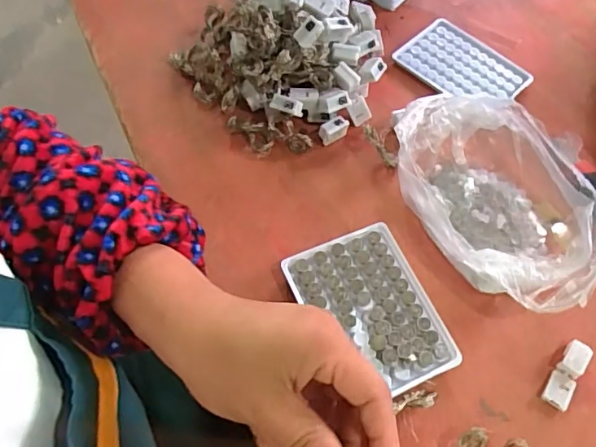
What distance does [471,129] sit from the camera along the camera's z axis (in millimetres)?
461

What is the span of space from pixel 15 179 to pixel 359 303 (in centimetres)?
23.7

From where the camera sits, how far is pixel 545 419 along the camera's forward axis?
361mm

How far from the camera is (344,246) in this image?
41.4cm

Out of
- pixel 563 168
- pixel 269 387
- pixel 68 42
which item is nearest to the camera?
pixel 269 387

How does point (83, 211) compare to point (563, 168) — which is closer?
point (83, 211)

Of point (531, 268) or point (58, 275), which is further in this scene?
point (531, 268)

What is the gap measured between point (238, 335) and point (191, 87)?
329 millimetres

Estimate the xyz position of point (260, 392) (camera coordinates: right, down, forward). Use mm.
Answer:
(-16, 80, 250)

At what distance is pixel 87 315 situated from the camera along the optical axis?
28.2 cm

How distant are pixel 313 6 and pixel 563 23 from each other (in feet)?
1.10

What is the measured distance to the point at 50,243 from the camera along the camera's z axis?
30.6 centimetres

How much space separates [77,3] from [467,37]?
41.7 centimetres

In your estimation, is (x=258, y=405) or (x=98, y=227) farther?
(x=98, y=227)

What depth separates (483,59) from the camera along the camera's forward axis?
0.54m

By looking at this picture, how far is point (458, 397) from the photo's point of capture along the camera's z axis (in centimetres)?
37.3

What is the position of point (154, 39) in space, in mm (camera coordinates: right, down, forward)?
(-140, -186, 537)

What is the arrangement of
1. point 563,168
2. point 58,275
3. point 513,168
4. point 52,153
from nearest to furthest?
point 58,275, point 52,153, point 563,168, point 513,168

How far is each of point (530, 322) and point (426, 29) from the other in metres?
0.34

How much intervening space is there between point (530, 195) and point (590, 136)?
4.30 inches

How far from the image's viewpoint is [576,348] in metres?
0.38

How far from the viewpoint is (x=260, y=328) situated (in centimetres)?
25.3

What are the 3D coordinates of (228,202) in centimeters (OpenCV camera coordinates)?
(-5.7, -1.9, 45.6)
